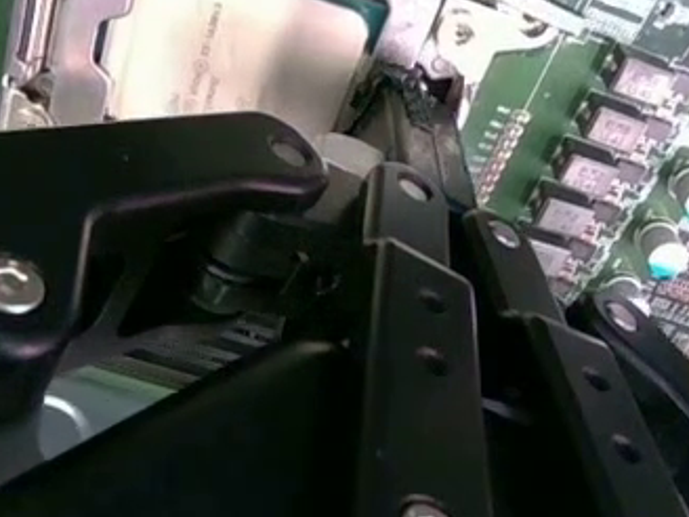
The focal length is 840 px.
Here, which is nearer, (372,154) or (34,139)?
(34,139)

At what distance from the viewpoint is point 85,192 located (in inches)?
3.51

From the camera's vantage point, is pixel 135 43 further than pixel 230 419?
Yes

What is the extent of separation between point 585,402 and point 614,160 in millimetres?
79

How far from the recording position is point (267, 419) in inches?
3.16

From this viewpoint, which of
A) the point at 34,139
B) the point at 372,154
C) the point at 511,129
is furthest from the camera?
the point at 511,129

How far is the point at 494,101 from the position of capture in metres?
0.16

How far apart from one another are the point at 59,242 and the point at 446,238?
0.176ft

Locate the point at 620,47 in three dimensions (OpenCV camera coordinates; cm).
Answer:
(5.0, -3.8, 14.8)

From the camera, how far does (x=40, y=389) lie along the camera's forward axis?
0.255ft

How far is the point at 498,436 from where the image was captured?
0.09 metres

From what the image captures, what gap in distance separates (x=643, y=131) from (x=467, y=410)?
95 mm

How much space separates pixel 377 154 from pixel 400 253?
43 mm

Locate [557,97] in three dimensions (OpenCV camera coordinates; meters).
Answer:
(0.041, -0.031, 0.156)

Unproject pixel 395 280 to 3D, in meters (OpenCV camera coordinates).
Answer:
(0.006, 0.002, 0.095)

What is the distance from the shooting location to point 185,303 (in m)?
0.11

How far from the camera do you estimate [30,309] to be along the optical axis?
0.242ft

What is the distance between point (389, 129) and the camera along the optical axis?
0.478ft

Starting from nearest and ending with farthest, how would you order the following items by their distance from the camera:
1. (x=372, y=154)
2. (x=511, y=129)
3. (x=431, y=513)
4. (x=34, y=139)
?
(x=431, y=513)
(x=34, y=139)
(x=372, y=154)
(x=511, y=129)

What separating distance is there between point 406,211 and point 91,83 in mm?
70

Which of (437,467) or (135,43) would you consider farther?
(135,43)

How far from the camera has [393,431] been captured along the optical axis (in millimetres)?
74
